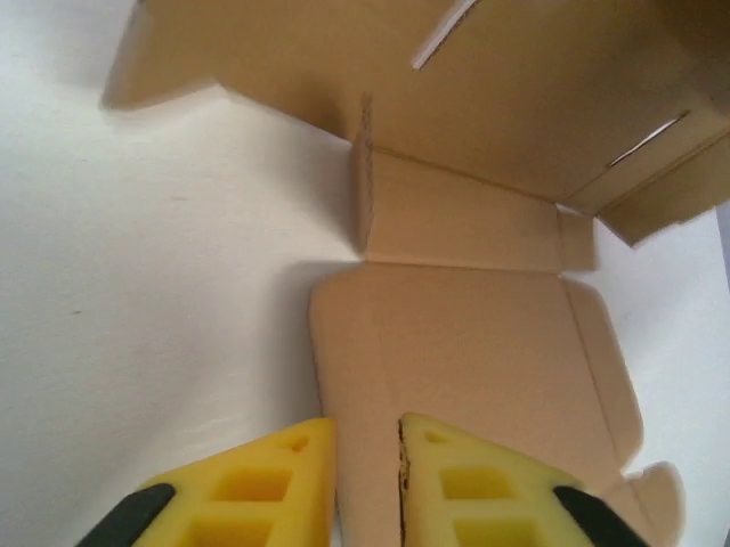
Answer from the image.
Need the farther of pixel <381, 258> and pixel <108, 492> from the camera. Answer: Pixel <381, 258>.
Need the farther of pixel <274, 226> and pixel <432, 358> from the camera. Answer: Pixel <432, 358>.
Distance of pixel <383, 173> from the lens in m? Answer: Around 0.152 metres.
